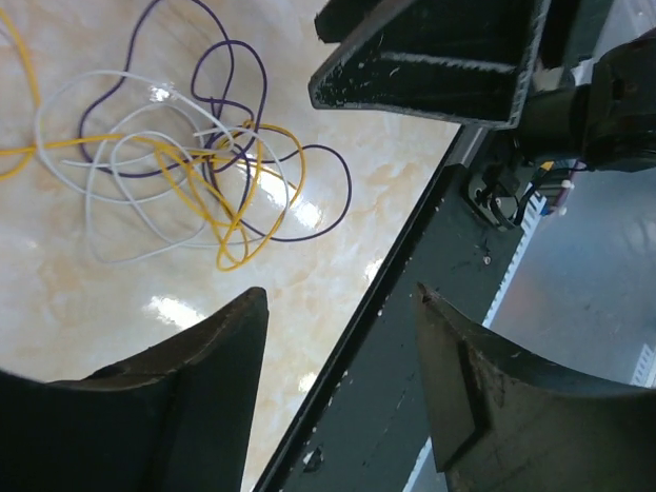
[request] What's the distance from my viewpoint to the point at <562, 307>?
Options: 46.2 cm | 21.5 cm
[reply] 46.2 cm
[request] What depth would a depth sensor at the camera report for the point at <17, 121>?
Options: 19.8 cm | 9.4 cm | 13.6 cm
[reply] 19.8 cm
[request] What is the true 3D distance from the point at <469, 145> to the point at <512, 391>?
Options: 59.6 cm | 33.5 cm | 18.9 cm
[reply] 33.5 cm
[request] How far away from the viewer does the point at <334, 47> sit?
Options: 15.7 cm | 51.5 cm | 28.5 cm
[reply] 28.5 cm
